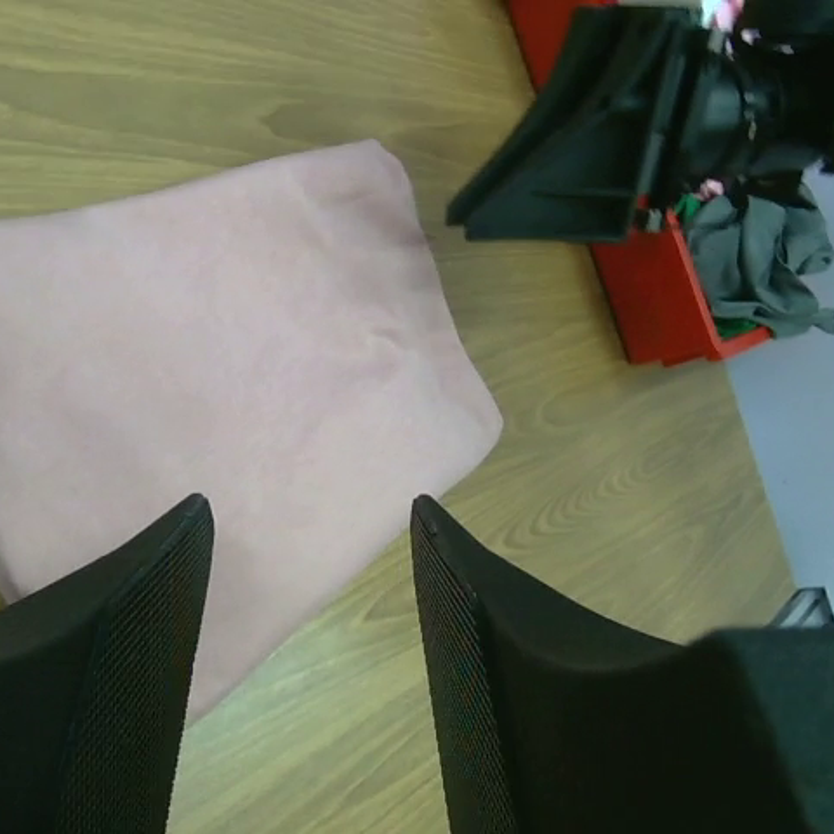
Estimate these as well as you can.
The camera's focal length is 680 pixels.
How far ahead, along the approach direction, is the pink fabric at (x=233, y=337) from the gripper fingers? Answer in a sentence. Along where the gripper points, the separation between its tips and the pink fabric at (x=233, y=337) is 14.9 cm.
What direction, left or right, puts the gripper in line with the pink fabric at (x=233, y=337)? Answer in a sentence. The side of the gripper that the pink fabric at (x=233, y=337) is on is the left.
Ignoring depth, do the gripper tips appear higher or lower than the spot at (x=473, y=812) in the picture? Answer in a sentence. In the picture, the gripper tips appear higher than the spot at (x=473, y=812).
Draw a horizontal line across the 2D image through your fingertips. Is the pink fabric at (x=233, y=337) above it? Yes.
